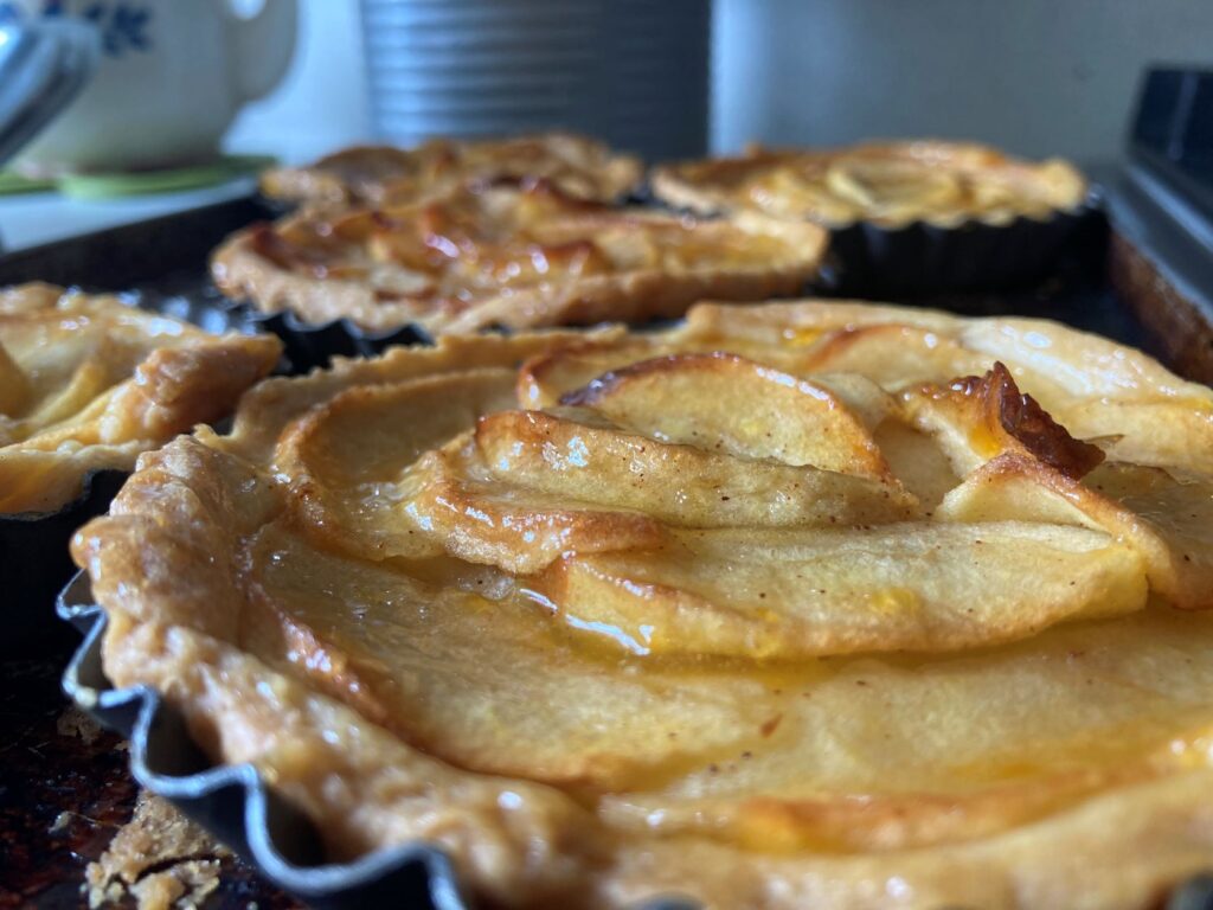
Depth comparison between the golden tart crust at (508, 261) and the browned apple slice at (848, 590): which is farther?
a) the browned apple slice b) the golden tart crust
b)
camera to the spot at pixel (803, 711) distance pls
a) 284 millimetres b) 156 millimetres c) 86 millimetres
b)
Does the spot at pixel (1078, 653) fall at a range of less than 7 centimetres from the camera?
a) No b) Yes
a)
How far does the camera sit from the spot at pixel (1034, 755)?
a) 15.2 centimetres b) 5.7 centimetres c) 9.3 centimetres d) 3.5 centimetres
a)
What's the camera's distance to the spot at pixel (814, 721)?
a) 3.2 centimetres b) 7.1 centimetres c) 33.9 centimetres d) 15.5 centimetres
d)
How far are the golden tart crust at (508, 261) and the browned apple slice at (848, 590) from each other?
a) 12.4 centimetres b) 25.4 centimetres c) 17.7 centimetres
a)
